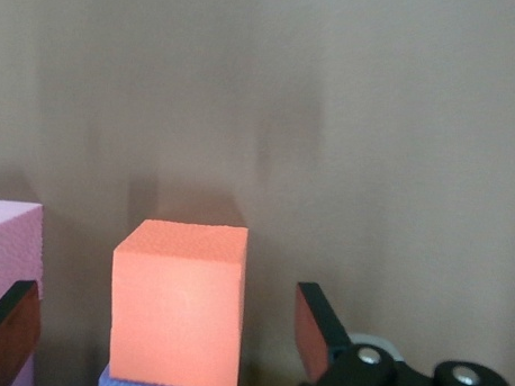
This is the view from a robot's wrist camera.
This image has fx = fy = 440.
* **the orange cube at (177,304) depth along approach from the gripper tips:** 2.4 centimetres.
